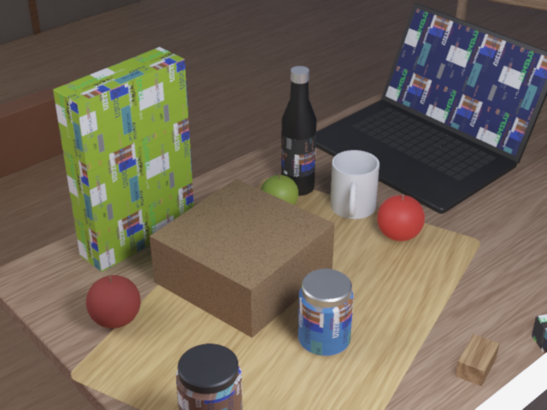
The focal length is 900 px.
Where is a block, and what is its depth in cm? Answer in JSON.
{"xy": [477, 360], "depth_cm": 121.3}
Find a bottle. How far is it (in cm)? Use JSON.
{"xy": [299, 134], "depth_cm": 151.0}
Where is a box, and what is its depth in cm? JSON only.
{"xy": [241, 254], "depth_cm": 129.9}
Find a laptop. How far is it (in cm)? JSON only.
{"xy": [448, 110], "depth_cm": 174.3}
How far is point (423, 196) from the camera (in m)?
1.560
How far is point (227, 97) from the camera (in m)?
3.443
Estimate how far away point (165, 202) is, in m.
1.451
